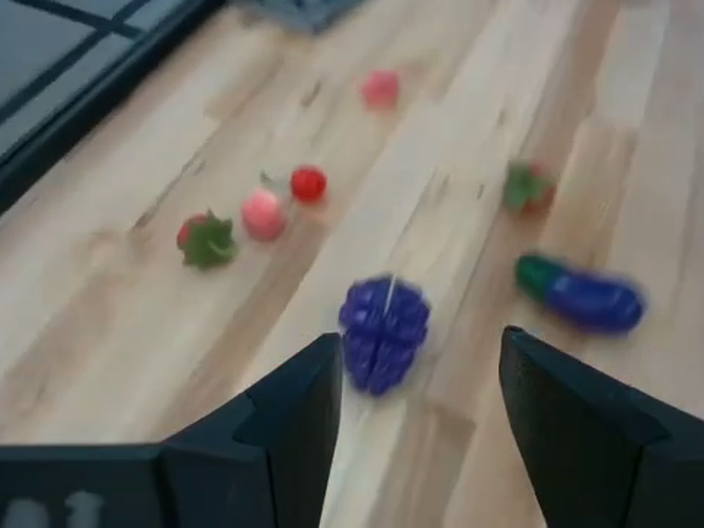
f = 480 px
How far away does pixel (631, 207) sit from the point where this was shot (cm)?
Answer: Approximately 32.3 centimeters
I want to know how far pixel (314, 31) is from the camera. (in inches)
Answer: Approximately 17.6 inches
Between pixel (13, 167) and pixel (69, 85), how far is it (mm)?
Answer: Approximately 1725 millimeters
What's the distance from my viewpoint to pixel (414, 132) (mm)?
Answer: Approximately 373 millimeters
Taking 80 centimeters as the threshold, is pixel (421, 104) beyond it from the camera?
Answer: No
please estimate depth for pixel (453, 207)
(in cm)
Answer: Approximately 33.2 centimeters
